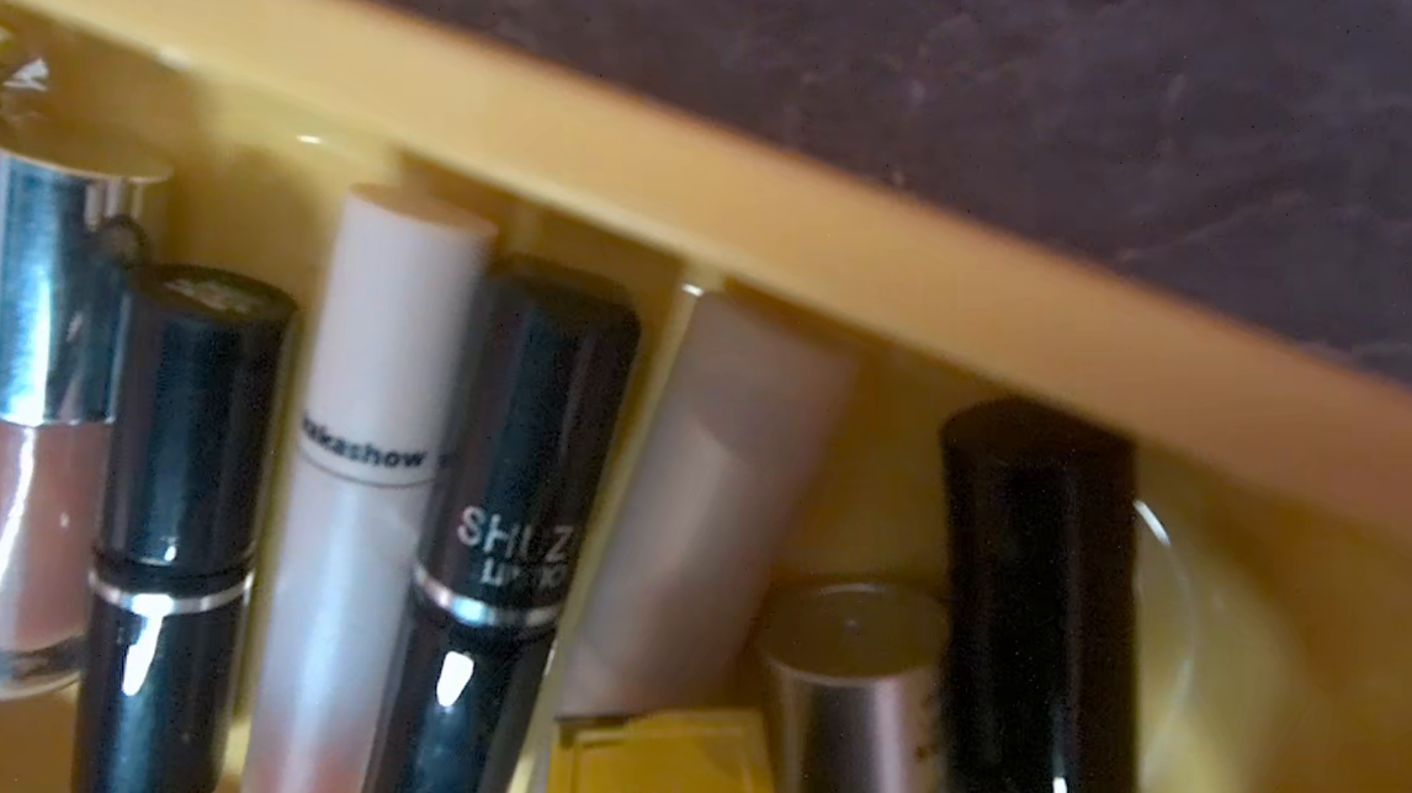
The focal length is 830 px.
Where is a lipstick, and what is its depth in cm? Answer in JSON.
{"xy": [1039, 472], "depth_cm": 8.5}
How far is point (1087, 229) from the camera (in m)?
0.098
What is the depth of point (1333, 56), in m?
0.089
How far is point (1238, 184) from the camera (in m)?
0.094
